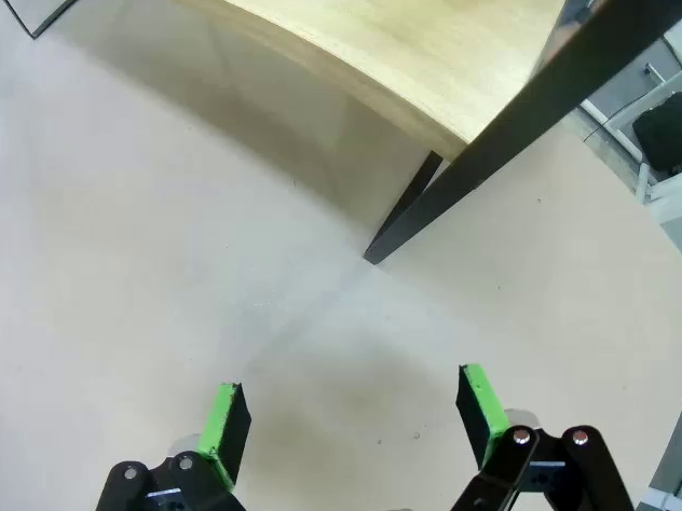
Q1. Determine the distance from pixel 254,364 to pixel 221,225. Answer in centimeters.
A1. approx. 9.6 centimeters

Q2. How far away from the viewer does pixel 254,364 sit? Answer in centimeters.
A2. approx. 24.2 centimeters

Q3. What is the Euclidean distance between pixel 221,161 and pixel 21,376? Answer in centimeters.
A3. approx. 23.3 centimeters

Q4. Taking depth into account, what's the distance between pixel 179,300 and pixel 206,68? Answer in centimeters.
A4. approx. 18.5 centimeters

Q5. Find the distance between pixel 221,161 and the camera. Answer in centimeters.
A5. approx. 26.4 centimeters

